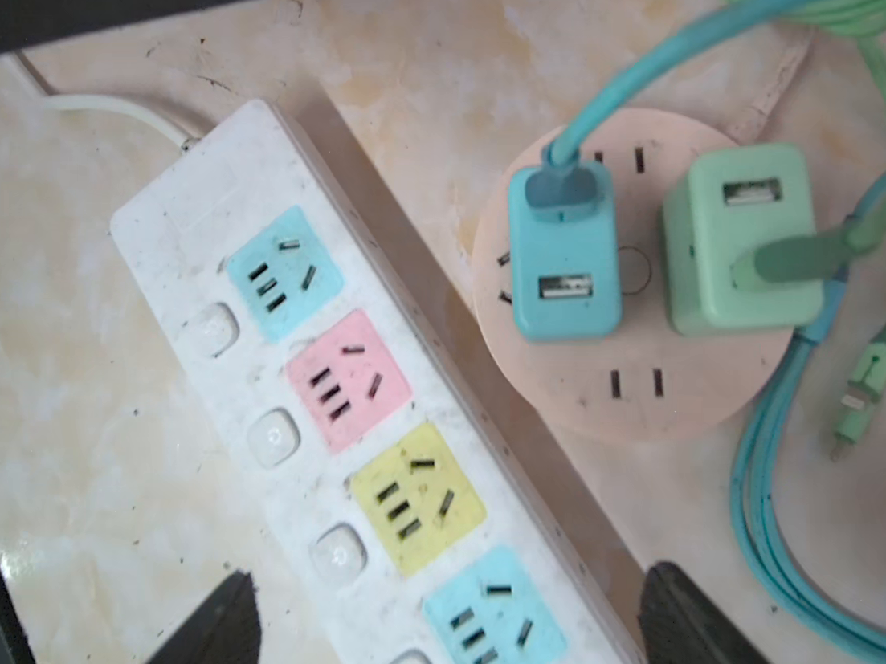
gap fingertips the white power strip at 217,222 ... 15 cm
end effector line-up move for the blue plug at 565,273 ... right 3 cm, up 3 cm
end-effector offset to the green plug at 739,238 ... right 7 cm, up 4 cm, forward 6 cm
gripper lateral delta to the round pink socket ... right 6 cm
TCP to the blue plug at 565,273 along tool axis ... 6 cm
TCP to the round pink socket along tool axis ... 7 cm
